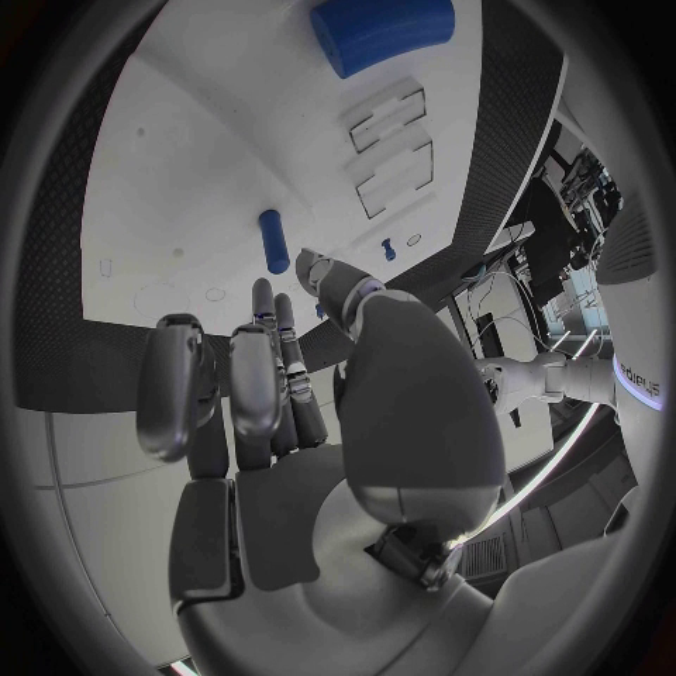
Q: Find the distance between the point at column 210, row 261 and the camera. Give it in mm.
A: 149 mm.
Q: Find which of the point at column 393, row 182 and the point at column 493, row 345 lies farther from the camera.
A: The point at column 493, row 345.
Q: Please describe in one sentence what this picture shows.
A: A fisheye view shows a grey robotic hand in front of a white surface that holds blue cylindrical objects and bears dark outlines, with another robot arm and assorted equipment visible to the right.
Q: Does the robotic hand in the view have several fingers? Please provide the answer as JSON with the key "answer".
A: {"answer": "yes"}
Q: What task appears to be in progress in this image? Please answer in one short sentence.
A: A robotic hand appears to be reaching for or handling blue objects on a white work surface.
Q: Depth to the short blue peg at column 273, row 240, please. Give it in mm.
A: 122 mm.
